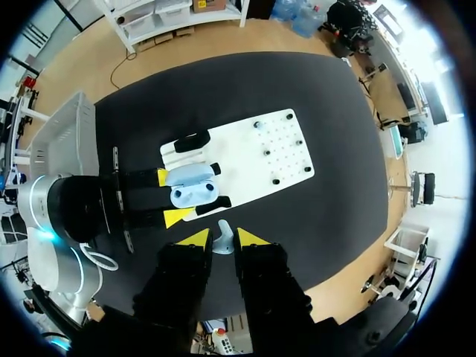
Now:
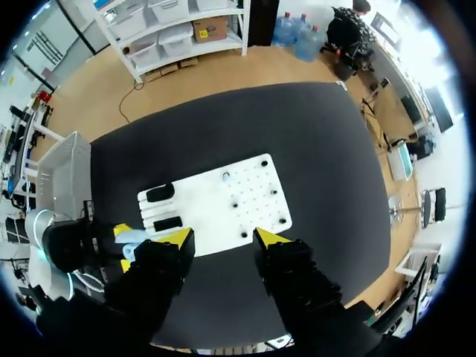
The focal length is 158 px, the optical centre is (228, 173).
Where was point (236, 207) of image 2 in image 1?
[268, 154]
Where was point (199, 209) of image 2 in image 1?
[232, 157]
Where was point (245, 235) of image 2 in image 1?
[277, 182]
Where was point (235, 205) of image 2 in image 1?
[267, 152]
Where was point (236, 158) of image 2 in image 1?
[263, 111]
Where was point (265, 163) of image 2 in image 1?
[290, 116]
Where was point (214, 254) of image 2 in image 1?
[247, 204]
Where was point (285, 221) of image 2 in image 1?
[309, 169]
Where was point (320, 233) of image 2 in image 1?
[335, 184]
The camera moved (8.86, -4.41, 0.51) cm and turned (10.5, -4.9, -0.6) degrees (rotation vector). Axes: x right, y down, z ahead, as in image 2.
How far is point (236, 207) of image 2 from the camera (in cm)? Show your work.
In image 1: (268, 154)
Lens distortion: small
With the camera's turn undone = (268, 154) rotated by (-10.5, 4.9, 0.6) degrees = (283, 183)
Disparity in x = 283 - 236 = 47 px
Pixels from centre = 283 - 228 = 55 px
Depth = (focal length × move right - pixels from centre × move ahead) / disparity = (158 × 8.86 - 55 × 0.51) / 47 = (1399.88 - 28.05) / 47 = 1371.83 / 47 = 29.2 cm
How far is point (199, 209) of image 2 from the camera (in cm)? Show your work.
In image 1: (232, 157)
Lens distortion: small
With the camera's turn undone = (232, 157) rotated by (-10.5, 4.9, 0.6) degrees = (246, 186)
Disparity in x = 246 - 199 = 47 px
Pixels from centre = 246 - 228 = 18 px
Depth = (focal length × move right - pixels from centre × move ahead) / disparity = (158 × 8.86 - 18 × 0.51) / 47 = (1399.88 - 9.18) / 47 = 1390.7 / 47 = 29.6 cm
